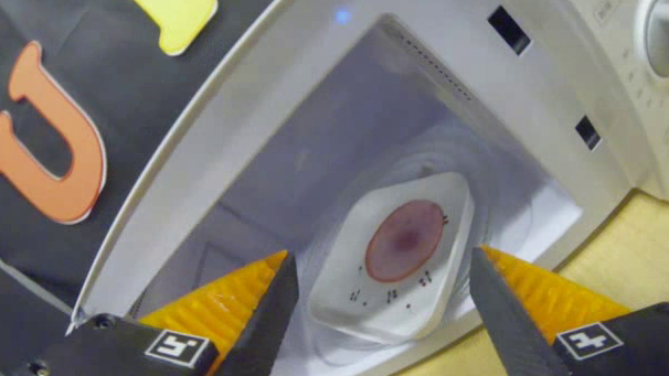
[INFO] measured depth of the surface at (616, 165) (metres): 0.156
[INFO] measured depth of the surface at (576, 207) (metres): 0.177
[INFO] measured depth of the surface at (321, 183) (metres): 0.496
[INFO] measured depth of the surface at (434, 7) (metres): 0.101
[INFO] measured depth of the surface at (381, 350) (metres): 0.237
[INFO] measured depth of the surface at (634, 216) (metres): 0.177
